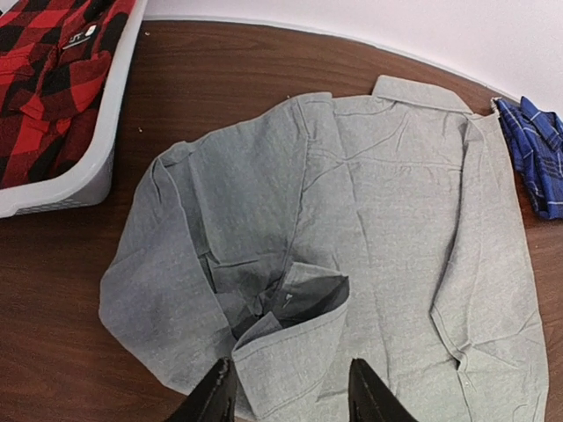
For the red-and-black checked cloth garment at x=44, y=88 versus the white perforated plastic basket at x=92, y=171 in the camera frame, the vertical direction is up.
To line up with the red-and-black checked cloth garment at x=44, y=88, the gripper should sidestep left.
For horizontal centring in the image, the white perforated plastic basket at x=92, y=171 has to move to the right.
